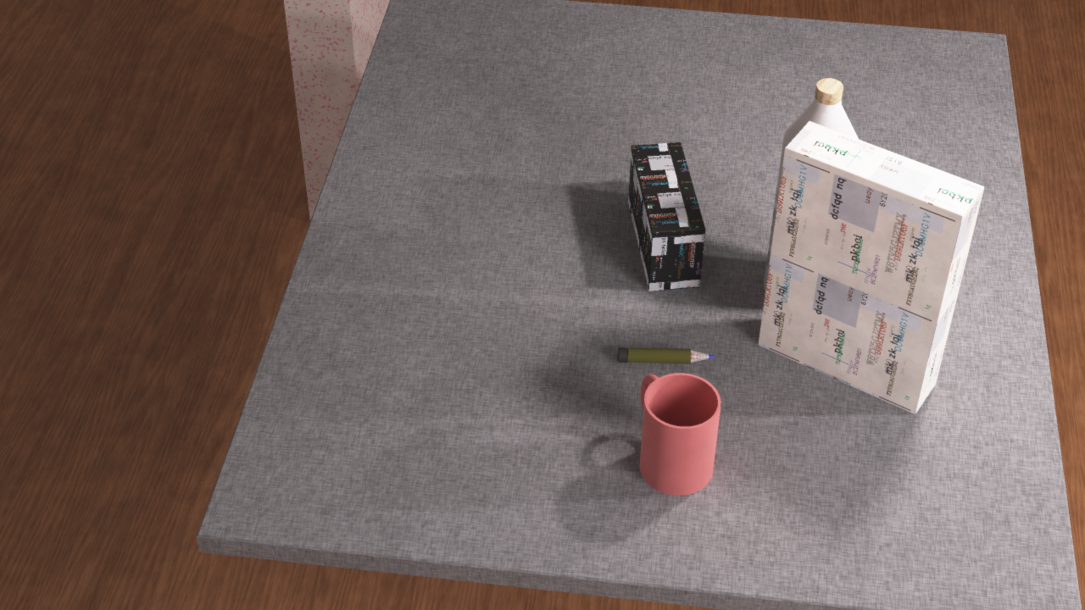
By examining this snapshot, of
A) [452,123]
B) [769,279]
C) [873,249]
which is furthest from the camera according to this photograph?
[452,123]

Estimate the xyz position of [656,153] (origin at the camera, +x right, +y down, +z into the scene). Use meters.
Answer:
(0.147, -0.194, 2.103)

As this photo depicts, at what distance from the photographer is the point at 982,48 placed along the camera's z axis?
8.043 feet

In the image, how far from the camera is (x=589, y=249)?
2116mm

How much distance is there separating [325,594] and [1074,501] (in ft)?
4.14

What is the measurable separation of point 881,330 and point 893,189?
0.20m

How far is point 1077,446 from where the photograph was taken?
285.8 cm

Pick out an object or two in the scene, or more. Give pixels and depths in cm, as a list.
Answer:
- box [865, 264]: 181.4 cm

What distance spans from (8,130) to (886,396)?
2256 mm

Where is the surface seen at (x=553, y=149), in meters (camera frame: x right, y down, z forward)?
(0.016, -0.216, 2.267)

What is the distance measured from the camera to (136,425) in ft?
9.44

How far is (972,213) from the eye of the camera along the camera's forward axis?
1736 millimetres

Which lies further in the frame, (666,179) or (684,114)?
(684,114)

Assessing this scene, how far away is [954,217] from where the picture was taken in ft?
5.60

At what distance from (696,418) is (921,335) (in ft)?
0.88

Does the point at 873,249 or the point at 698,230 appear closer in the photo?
the point at 873,249

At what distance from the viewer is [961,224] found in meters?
1.71

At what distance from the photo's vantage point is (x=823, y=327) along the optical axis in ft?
6.26
